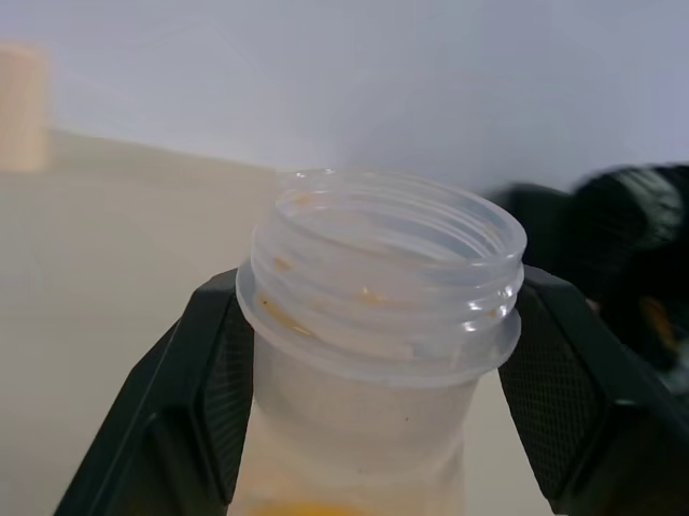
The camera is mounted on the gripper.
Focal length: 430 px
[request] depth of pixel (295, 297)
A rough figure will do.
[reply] roughly 7 cm
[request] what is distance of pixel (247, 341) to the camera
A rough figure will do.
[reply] roughly 7 cm
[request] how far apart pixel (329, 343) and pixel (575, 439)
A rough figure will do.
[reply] roughly 4 cm
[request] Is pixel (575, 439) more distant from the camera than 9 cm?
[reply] no
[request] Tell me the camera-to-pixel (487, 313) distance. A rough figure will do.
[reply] roughly 7 cm
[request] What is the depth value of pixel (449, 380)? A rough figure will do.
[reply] roughly 7 cm
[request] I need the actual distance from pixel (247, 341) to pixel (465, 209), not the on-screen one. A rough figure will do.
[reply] roughly 5 cm
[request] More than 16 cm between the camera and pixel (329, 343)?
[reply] no
